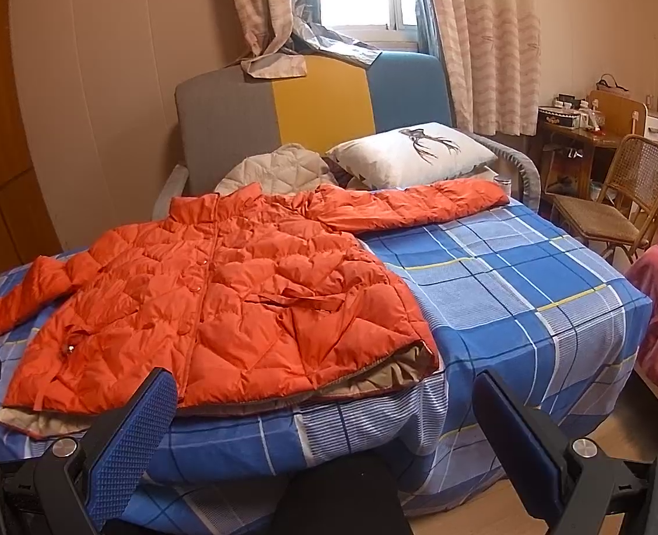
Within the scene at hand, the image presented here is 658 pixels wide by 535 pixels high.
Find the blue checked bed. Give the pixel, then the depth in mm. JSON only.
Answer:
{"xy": [518, 302], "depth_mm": 444}

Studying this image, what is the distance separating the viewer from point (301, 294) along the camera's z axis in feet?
1.435

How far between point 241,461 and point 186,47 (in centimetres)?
165.7

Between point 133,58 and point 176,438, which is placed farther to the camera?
point 133,58

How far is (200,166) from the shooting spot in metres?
1.266

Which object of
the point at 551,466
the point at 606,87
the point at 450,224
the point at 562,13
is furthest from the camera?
the point at 606,87

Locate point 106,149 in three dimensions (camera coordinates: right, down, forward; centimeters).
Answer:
(-110.1, -58.6, 145.6)

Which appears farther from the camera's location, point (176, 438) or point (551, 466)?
point (176, 438)

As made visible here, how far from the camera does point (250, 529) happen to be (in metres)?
0.412

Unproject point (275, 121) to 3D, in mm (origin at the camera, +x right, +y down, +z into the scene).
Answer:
(-207, -560, 1285)

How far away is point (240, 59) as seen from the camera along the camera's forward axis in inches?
49.96

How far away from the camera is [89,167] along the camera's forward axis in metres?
1.473

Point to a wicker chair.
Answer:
(618,197)

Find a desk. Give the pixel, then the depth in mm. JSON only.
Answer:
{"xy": [577, 133], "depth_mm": 1438}

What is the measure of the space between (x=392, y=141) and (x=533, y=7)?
1227 millimetres

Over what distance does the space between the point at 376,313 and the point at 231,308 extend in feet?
0.578

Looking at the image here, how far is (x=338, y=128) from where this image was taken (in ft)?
4.410

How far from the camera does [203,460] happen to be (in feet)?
0.981

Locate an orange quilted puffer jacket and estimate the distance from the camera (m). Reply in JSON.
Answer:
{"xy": [232, 308], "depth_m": 0.420}

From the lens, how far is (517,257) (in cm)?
54.4

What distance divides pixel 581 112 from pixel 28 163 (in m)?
3.054
